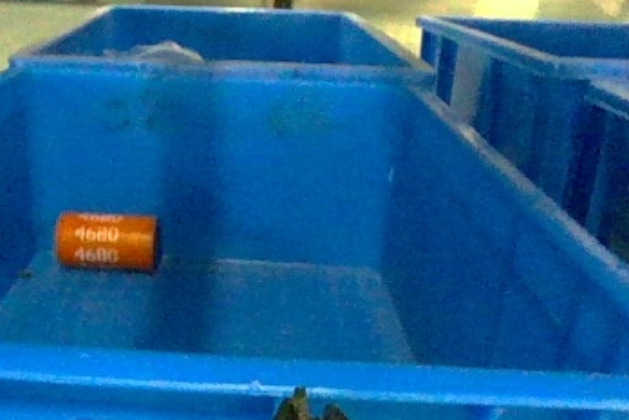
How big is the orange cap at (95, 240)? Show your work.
Real size ≈ 7.9 cm
Edges: (56, 238), (157, 244)
Size in pixels = √((157 − 56)² + (244 − 238)²) = 101 px
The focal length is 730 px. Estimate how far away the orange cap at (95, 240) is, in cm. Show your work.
Distance from the camera = focal length × real size ÷ size in pixels = 730 × 7.9 ÷ 101 = 57.1 cm
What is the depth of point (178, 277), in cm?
59.3
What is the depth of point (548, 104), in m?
0.627
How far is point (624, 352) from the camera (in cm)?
22.4
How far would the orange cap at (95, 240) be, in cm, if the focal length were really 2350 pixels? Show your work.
Distance from the camera = focal length × real size ÷ size in pixels = 2350 × 7.9 ÷ 101 = 183.8 cm
